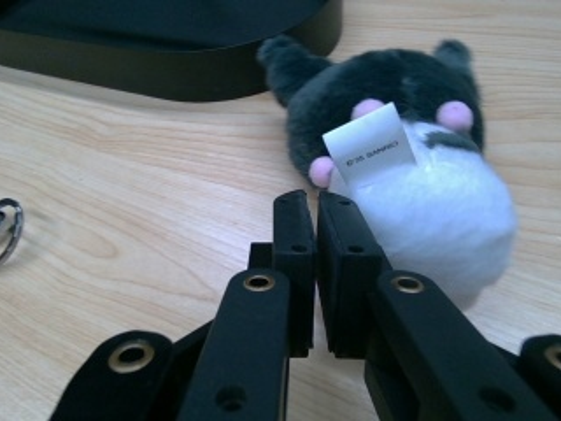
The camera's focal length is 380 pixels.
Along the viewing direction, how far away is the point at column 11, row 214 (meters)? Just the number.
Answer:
0.174
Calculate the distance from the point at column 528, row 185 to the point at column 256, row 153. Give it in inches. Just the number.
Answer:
4.6
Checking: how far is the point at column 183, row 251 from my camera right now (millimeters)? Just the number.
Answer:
152
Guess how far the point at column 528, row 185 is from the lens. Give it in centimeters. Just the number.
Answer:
15.3
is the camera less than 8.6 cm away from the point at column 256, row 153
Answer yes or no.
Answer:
No.
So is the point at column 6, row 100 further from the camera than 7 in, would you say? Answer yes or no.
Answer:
Yes.
